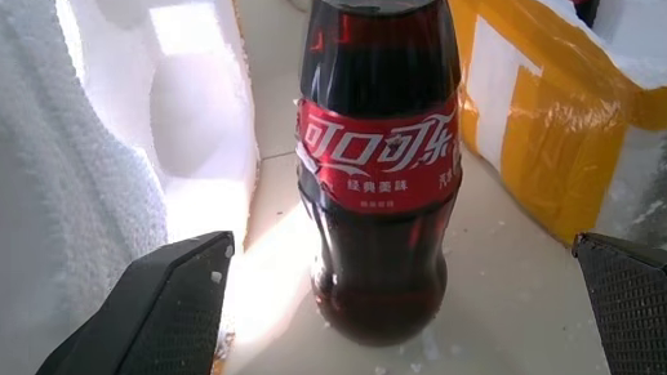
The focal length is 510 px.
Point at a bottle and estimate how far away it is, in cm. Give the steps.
Position in the image: (379, 165)
Edge pixels: (297, 122), (458, 120)
Span in the image = sqrt((458 - 297)^2 + (122 - 120)^2) = 161 px
Actual span: about 5.2 cm
Depth = focal length * actual span / span in the image = 510 * 5.2 / 161 = 16.5 cm
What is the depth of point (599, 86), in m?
0.190
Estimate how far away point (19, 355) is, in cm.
9.8
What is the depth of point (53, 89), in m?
0.097
